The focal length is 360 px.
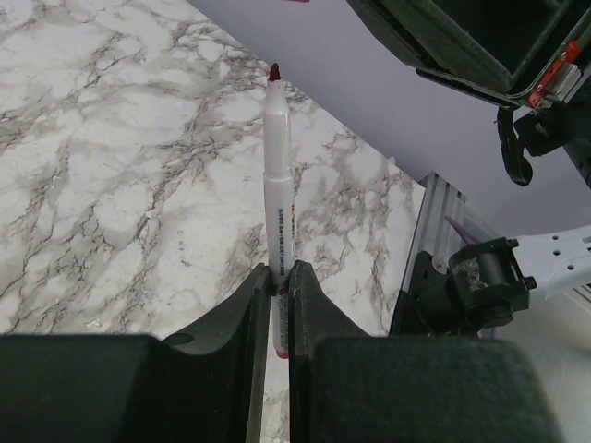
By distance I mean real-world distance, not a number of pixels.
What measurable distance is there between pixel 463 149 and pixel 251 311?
0.640m

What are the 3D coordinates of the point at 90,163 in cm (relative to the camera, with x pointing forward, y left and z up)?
(37.3, 21.7, 6.5)

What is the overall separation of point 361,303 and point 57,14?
53.0 centimetres

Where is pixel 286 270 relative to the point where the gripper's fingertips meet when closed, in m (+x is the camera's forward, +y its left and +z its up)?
(-0.018, -0.003, 0.002)

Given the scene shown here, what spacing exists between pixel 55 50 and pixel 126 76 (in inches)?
3.09

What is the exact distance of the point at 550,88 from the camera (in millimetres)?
108

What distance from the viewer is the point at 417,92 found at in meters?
0.600

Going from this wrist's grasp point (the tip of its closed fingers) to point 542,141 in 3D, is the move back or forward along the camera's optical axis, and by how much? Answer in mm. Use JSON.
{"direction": "forward", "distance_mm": 56}

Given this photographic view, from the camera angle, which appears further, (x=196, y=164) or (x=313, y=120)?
(x=313, y=120)

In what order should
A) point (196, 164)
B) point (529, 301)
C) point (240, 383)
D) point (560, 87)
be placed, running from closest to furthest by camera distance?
point (240, 383) < point (560, 87) < point (529, 301) < point (196, 164)

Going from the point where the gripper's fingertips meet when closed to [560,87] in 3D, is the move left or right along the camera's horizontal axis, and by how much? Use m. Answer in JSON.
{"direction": "right", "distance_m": 0.085}

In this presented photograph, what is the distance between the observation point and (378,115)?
0.650 meters

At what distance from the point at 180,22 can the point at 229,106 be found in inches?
7.00

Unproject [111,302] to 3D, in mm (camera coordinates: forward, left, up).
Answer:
(317, 165, -67)

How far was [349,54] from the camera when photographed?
598mm

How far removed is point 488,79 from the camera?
107 millimetres

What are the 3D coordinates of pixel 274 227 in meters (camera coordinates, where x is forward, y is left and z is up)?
(0.123, 0.008, 0.000)

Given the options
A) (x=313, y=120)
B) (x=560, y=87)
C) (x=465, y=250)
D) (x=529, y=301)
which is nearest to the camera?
(x=560, y=87)

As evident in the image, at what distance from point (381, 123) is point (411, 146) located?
0.070 metres

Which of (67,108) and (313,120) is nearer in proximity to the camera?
(67,108)

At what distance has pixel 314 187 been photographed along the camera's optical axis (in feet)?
1.706

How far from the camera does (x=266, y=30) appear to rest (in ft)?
2.031

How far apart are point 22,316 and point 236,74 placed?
0.438 meters

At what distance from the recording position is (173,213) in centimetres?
39.1

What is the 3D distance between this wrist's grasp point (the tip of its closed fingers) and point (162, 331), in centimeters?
22.4

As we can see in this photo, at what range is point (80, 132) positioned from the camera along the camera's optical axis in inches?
15.18

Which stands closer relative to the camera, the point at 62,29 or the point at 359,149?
the point at 62,29
